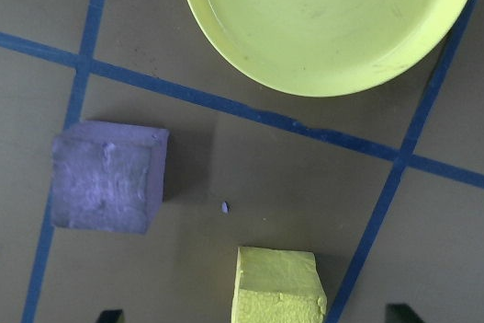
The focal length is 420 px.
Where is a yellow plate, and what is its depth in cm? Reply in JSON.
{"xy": [328, 2], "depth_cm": 27.7}
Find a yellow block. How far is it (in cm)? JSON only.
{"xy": [277, 310], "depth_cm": 27.2}
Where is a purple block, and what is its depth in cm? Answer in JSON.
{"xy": [108, 177], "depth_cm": 25.5}
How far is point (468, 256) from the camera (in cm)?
32.6
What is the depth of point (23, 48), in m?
0.296
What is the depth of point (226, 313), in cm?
34.6
